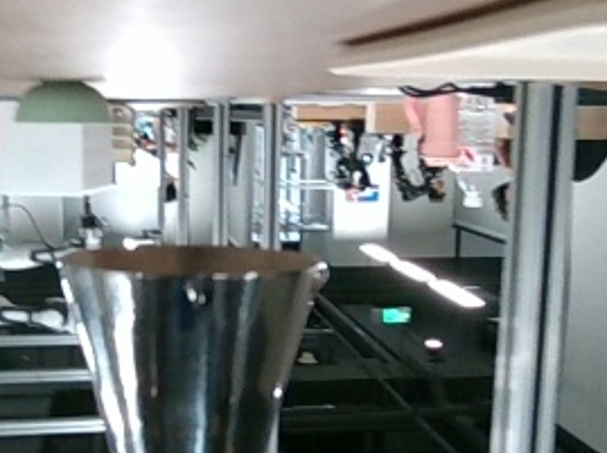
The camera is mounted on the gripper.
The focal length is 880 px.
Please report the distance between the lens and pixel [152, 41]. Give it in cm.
52.1 centimeters
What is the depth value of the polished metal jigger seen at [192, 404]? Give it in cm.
11.9 centimeters
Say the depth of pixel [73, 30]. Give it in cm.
43.7 centimeters
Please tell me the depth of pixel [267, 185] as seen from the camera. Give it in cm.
194.0 centimeters
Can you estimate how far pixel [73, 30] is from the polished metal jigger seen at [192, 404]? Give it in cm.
35.6 centimeters
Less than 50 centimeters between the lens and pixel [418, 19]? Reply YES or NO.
YES
